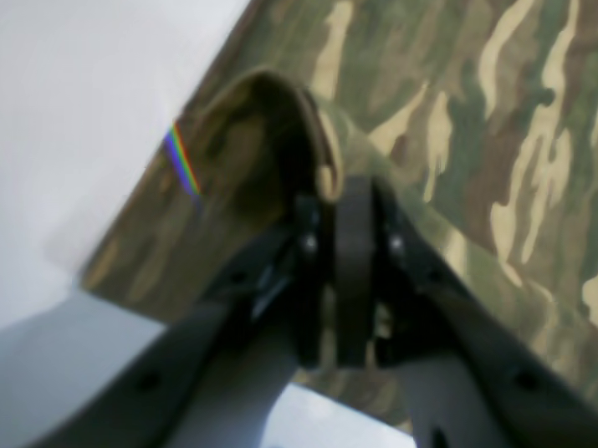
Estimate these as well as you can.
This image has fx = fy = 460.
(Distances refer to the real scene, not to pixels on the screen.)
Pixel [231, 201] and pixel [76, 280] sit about 5.1 centimeters from each other.
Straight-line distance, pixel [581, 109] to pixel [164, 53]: 20.2 centimeters.
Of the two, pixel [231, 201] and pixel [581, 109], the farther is pixel [581, 109].
